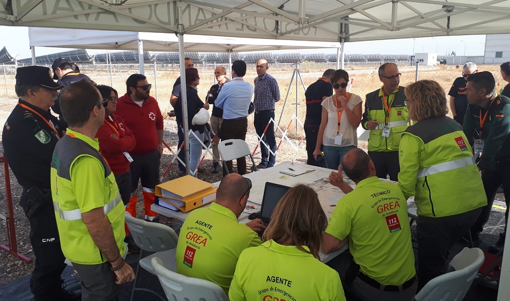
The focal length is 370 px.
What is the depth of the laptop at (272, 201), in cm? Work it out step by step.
Endpoints: (288, 186), (265, 225)
Real size ≈ 29.6 cm
Size in pixels = √((288 - 265)² + (225 - 186)²) = 45 px
Depth = focal length · real size / size in pixels = 370 · 29.6 / 45 = 243.4 cm
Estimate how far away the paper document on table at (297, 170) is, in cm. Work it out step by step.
Endpoints: (279, 172), (315, 169)
Real size ≈ 35.3 cm
Size in pixels = √((315 - 279)² + (172 - 169)²) = 36 px
Depth = focal length · real size / size in pixels = 370 · 35.3 / 36 = 362.8 cm
